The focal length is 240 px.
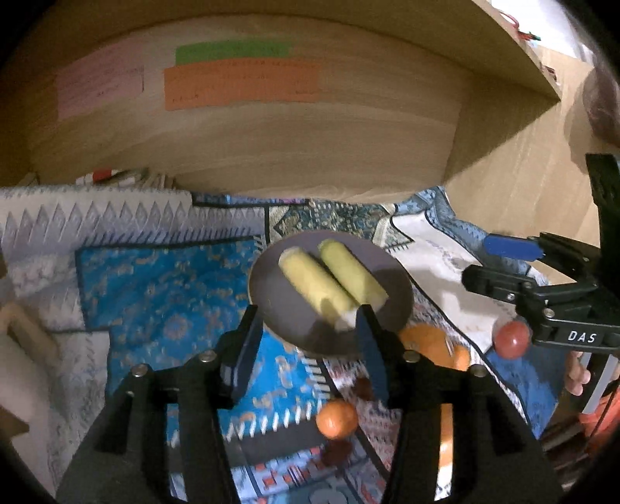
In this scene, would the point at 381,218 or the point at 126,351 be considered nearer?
the point at 126,351

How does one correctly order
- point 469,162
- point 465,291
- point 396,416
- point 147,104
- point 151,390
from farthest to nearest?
point 469,162 → point 465,291 → point 147,104 → point 396,416 → point 151,390

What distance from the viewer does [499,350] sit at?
194mm

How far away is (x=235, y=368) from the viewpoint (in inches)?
2.73

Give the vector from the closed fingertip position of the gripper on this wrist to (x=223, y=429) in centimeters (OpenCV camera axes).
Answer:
(-7.1, 11.4, 1.5)

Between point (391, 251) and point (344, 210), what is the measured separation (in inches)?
4.02

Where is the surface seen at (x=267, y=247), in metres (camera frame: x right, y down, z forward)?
(-0.054, -0.002, 0.305)

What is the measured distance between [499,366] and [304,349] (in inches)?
9.18

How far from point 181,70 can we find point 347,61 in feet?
0.740

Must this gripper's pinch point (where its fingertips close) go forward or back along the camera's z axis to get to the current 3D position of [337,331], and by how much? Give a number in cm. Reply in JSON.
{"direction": "forward", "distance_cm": 10.3}

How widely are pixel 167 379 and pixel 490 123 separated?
53.1cm

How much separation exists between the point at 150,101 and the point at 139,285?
0.229 metres

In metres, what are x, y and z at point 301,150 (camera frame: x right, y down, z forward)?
(-0.013, -0.147, 0.332)

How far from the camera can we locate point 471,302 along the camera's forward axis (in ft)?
0.912

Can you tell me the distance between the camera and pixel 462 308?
0.883 ft

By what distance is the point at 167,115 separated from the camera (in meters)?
0.229

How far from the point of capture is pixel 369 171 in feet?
1.295

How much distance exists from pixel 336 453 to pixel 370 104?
0.429 metres

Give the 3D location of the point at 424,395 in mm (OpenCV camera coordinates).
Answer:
(34, 43, 55)

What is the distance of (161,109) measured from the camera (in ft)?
0.722

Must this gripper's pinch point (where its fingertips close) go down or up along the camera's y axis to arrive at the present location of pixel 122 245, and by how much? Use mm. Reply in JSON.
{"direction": "up", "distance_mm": 38}

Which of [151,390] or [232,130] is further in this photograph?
[232,130]

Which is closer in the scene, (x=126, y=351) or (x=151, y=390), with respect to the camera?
(x=151, y=390)

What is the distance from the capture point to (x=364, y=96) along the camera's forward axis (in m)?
0.302

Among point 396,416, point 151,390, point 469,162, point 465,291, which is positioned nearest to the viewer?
point 151,390

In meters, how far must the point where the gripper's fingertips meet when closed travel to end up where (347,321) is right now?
0.103

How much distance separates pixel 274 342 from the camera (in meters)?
0.225
